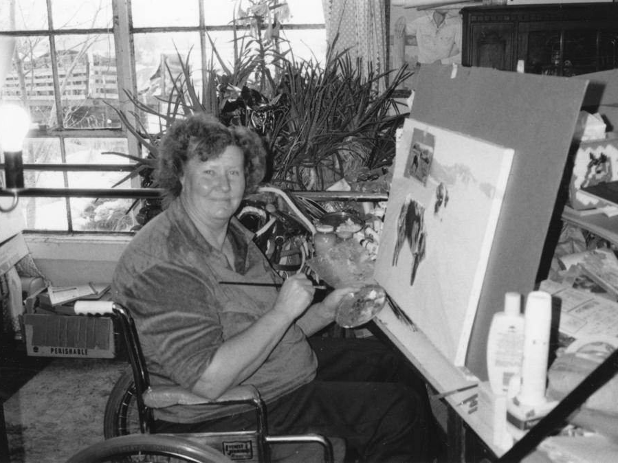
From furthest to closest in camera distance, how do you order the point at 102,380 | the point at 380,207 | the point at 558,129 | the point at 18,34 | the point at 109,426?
1. the point at 18,34
2. the point at 102,380
3. the point at 380,207
4. the point at 109,426
5. the point at 558,129

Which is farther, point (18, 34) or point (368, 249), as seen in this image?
point (18, 34)

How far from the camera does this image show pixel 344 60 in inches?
125

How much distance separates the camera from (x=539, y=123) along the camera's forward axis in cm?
109

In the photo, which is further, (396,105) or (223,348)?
(396,105)

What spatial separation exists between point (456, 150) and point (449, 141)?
0.05 m

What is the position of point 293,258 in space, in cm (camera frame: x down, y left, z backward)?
(9, 5, -230)

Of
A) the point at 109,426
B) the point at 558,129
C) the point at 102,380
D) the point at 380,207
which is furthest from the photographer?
the point at 102,380

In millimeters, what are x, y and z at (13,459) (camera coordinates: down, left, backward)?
(789, 1021, -2315)

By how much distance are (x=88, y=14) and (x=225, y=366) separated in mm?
2770

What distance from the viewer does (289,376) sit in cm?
158

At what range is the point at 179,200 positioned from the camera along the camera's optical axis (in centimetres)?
157

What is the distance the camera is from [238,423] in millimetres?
1464

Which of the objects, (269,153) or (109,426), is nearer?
(109,426)

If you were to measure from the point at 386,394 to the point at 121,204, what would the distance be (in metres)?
2.54

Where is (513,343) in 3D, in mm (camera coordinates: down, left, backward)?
(182, -334, -1084)

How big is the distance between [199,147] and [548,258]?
89 cm

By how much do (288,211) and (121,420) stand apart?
2.79 feet

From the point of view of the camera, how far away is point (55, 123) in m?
3.70

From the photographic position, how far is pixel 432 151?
4.69ft

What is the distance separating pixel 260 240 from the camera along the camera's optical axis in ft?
7.21

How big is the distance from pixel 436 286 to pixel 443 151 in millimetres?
278

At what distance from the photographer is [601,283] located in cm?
146
